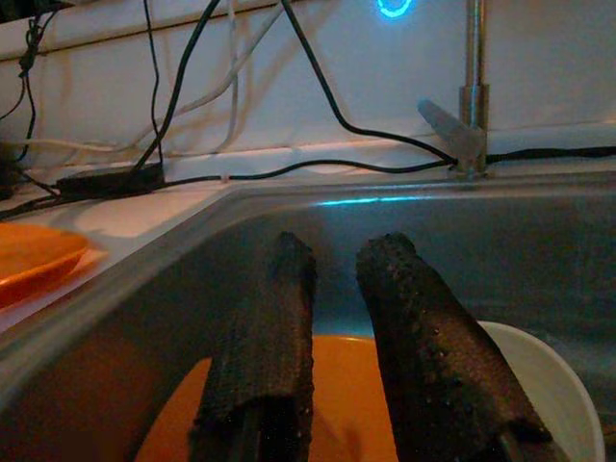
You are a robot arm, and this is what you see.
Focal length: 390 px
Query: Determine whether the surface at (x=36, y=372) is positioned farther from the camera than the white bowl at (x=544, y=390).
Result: nope
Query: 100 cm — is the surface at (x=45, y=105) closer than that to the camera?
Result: yep
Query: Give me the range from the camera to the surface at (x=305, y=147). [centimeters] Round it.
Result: Roughly 49 cm.
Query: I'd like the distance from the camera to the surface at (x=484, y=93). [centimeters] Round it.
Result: The surface at (x=484, y=93) sits about 37 cm away.
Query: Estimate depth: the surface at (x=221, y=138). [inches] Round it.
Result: The depth is 21 in.
